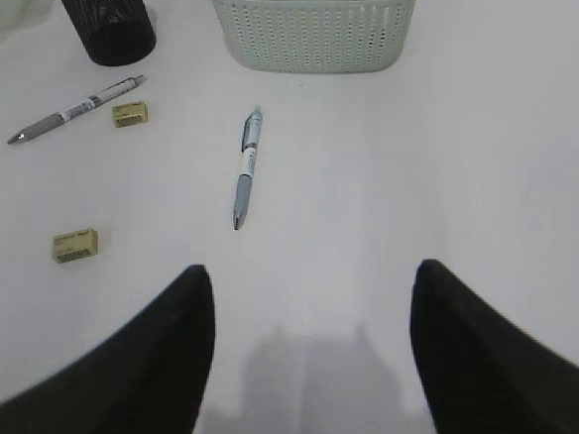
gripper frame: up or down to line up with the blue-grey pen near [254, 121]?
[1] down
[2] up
[1]

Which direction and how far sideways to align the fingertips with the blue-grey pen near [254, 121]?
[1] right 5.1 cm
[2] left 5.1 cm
[2]

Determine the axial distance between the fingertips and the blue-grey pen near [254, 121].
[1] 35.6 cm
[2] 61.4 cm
[1]

